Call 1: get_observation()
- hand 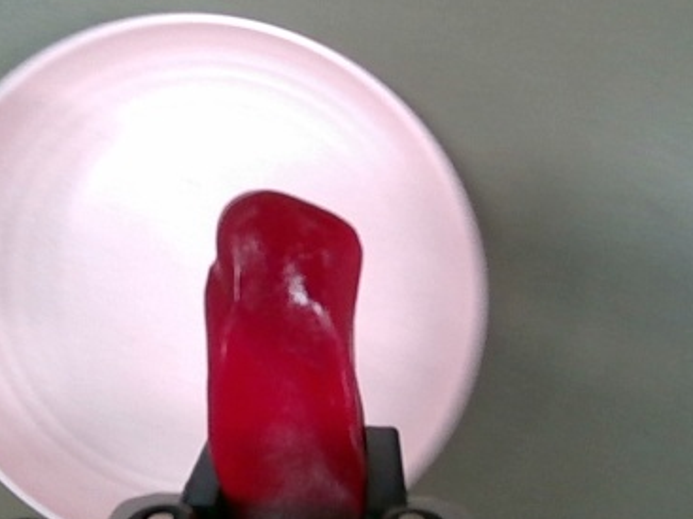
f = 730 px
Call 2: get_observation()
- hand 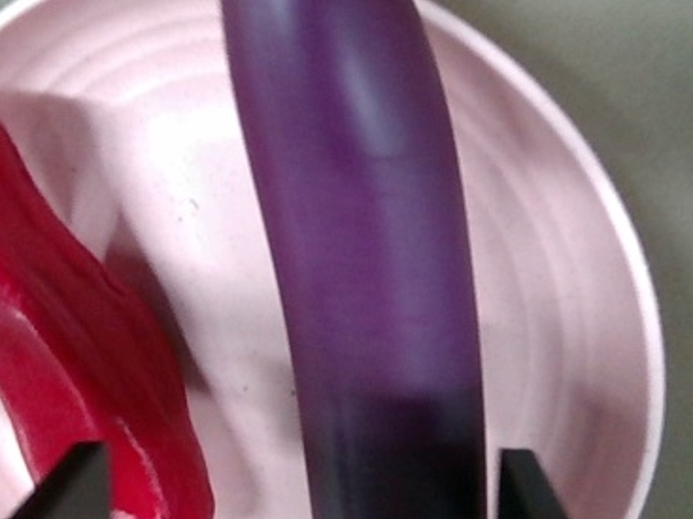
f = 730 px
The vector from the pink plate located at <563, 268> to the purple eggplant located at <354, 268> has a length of 5.8 cm.
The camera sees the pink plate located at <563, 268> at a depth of 16.2 cm.
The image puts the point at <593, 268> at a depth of 15.7 cm.
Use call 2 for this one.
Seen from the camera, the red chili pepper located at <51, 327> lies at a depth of 16.7 cm.
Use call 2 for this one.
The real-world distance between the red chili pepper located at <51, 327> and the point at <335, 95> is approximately 9.1 cm.
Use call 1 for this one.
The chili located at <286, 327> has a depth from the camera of 12.8 cm.
